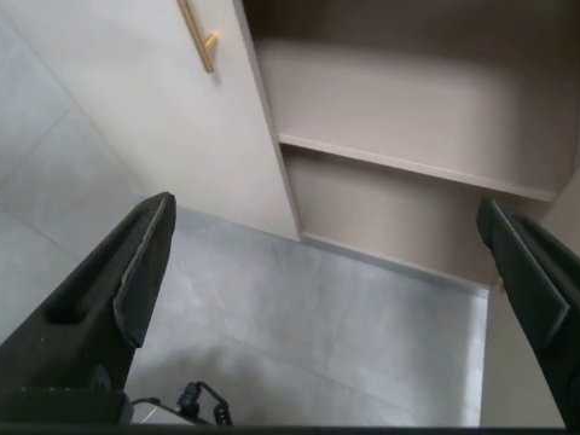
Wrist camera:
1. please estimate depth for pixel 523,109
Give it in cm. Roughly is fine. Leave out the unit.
54
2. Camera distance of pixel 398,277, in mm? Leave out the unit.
853
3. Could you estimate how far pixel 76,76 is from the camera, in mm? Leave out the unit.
665
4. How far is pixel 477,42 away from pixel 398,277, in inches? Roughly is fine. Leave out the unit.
19
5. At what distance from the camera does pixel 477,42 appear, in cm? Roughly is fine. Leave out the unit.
63
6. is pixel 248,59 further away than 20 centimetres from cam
yes
